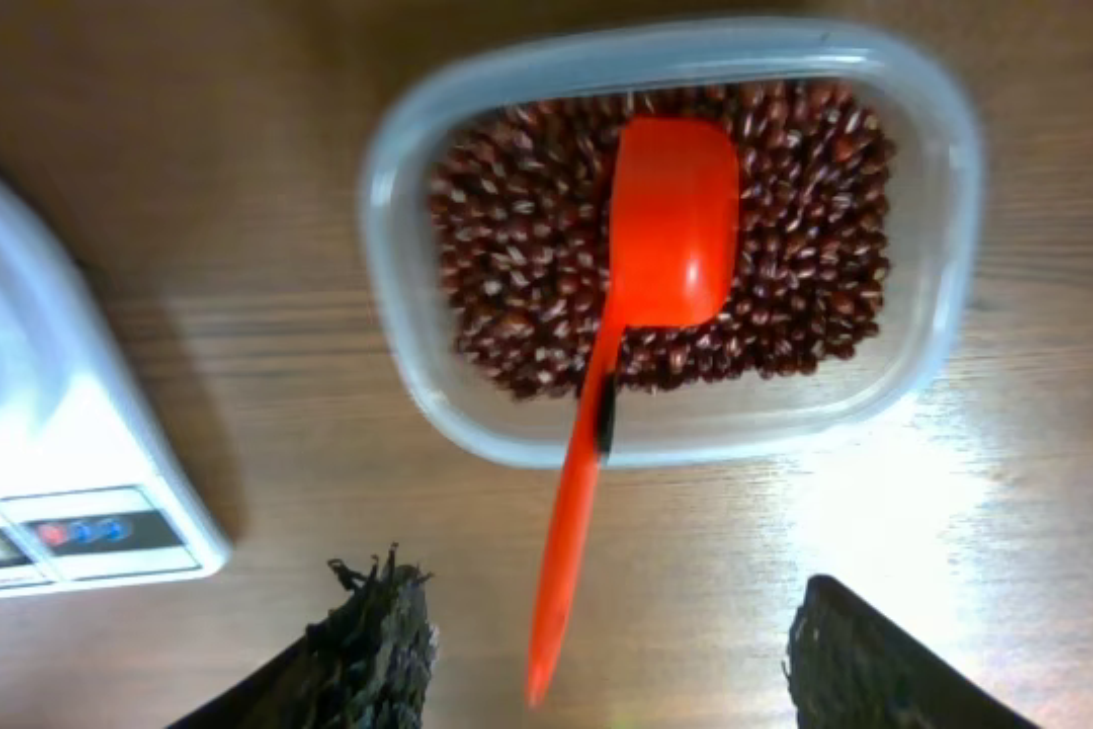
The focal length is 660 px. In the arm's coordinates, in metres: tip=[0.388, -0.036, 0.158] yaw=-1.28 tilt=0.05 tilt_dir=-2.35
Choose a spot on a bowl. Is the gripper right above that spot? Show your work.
Bowl: pixel (721, 422)
Spot straight below the gripper: (613, 299)
Gap right in the picture: about 0.034 m
Gap up in the picture: about -0.037 m
Picture right, in the arm's axes = (cos(yaw), sin(yaw)) = (cos(-1.28), sin(-1.28)) = (0.287, -0.958)
Picture up, in the arm's axes = (-sin(yaw), cos(yaw)) = (0.958, 0.287)
Move = gap right * picture right + gap up * picture up = 0.034 * (0.287, -0.958) + (-0.037) * (0.958, 0.287) = (-0.026, -0.043) m
New position = tip + move = (0.388, -0.036) + (-0.026, -0.043) = (0.362, -0.079) m
Distance to move = sqrt((-0.026)^2 + (-0.043)^2) = 0.050 m
Lined up (within 0.02 m)? 0.050 >= 0.02, so no
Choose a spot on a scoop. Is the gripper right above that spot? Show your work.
Scoop: pixel (673, 229)
Spot straight below the gripper: (613, 299)
Gap right in the picture: about 0.016 m
Gap up in the picture: about 0.028 m
Picture right, in the arm's axes = (cos(yaw), sin(yaw)) = (cos(-1.28), sin(-1.28)) = (0.287, -0.958)
Picture up, in the arm's axes = (-sin(yaw), cos(yaw)) = (0.958, 0.287)
Move = gap right * picture right + gap up * picture up = 0.016 * (0.287, -0.958) + 0.028 * (0.958, 0.287) = (0.031, -0.007) m
New position = tip + move = (0.388, -0.036) + (0.031, -0.007) = (0.419, -0.043) m
Distance to move = sqrt(0.031^2 + (-0.007)^2) = 0.032 m
Lined up (within 0.02 m)? 0.032 >= 0.02, so no
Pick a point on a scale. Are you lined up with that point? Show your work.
Scale: pixel (92, 515)
Spot straight below the gripper: (613, 299)
Gap right in the picture: about -0.228 m
Gap up in the picture: about -0.116 m
Picture right, in the arm's axes = (cos(yaw), sin(yaw)) = (cos(-1.28), sin(-1.28)) = (0.287, -0.958)
Picture up, in the arm's axes = (-sin(yaw), cos(yaw)) = (0.958, 0.287)
Move = gap right * picture right + gap up * picture up = -0.228 * (0.287, -0.958) + (-0.116) * (0.958, 0.287) = (-0.177, 0.185) m
New position = tip + move = (0.388, -0.036) + (-0.177, 0.185) = (0.211, 0.149) m
Distance to move = sqrt((-0.177)^2 + 0.185^2) = 0.256 m
Lined up (within 0.02 m)? 0.256 >= 0.02, so no
